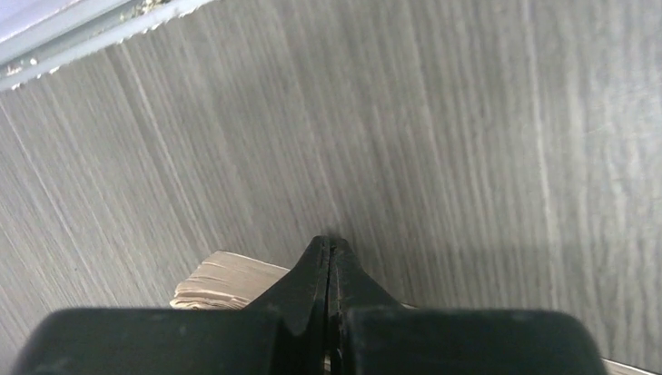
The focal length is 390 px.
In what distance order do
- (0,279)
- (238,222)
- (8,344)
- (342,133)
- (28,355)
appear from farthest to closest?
1. (8,344)
2. (0,279)
3. (238,222)
4. (342,133)
5. (28,355)

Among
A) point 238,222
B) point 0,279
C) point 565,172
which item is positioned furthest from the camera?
point 0,279

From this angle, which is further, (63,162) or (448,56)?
(63,162)

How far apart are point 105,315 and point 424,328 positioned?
0.028 m

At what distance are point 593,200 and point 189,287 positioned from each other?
0.144m

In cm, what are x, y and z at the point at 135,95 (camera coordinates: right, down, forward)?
(-7.8, -3.7, 15.9)

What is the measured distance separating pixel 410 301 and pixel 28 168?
199 mm

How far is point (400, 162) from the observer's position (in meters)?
0.129

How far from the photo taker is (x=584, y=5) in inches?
3.82

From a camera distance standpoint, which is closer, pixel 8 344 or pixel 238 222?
pixel 238 222

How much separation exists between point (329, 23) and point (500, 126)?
60mm

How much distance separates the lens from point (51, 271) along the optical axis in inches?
9.00

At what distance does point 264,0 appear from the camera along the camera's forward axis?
0.126m

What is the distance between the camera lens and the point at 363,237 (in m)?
0.144

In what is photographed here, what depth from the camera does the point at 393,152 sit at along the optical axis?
128 mm

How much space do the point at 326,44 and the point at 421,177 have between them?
5.2 centimetres

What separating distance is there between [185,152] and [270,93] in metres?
0.048

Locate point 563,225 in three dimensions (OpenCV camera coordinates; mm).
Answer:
(70, 12, 117)

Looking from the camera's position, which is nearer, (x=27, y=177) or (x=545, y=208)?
(x=545, y=208)

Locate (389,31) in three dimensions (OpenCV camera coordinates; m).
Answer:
(0.017, -0.046, 0.116)

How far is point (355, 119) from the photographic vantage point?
12.9 cm

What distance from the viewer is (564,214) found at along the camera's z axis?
0.379 ft

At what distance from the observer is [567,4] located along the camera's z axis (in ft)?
0.322
